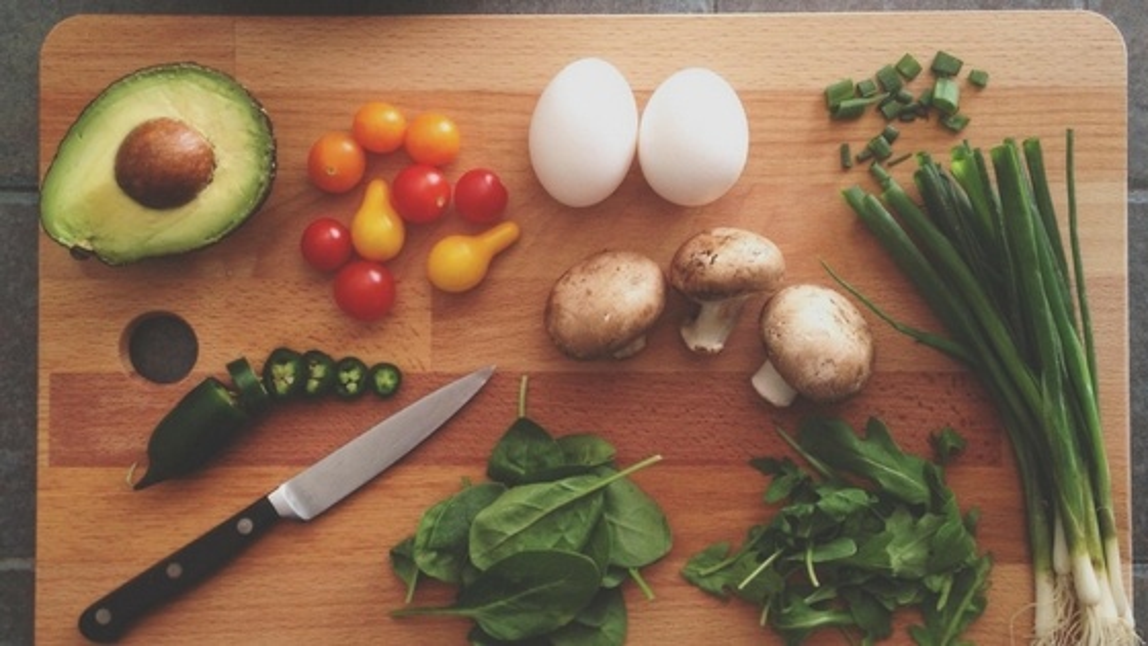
The white egg at pixel (585,132) width?
[A] 0.9 in
[B] 0.5 in
[C] 1.6 in
[C] 1.6 in

Would the avocado half at pixel (158,167) make it through a 4 in-wide passage?
[A] No
[B] Yes
[B] Yes

How long do you think the white egg at pixel (585,132) is?
[A] 1.1 in
[B] 2.3 in
[B] 2.3 in

